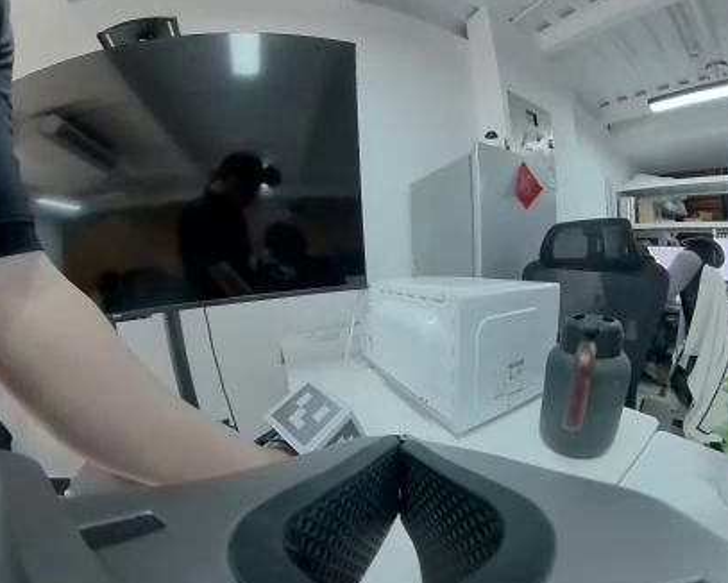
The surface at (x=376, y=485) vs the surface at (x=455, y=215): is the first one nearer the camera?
yes
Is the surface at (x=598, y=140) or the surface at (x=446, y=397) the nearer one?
the surface at (x=446, y=397)
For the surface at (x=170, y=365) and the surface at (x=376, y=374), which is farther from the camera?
the surface at (x=170, y=365)
